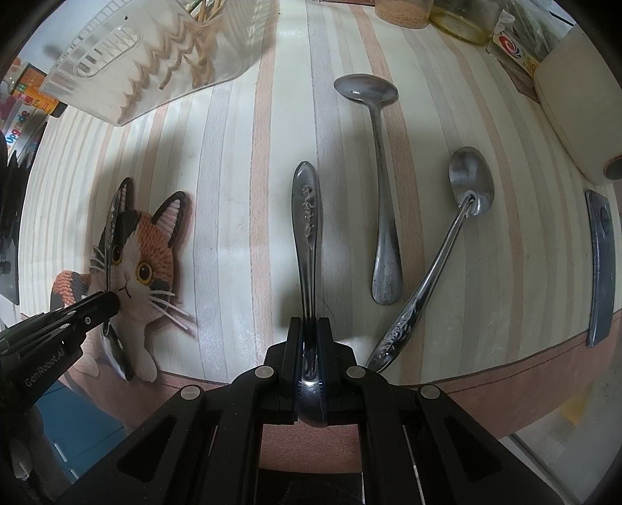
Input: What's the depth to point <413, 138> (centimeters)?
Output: 12.6 centimeters
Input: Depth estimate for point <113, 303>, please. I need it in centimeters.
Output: 14.0 centimeters
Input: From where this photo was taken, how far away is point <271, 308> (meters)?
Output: 0.134 meters
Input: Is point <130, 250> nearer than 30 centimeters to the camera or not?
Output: Yes
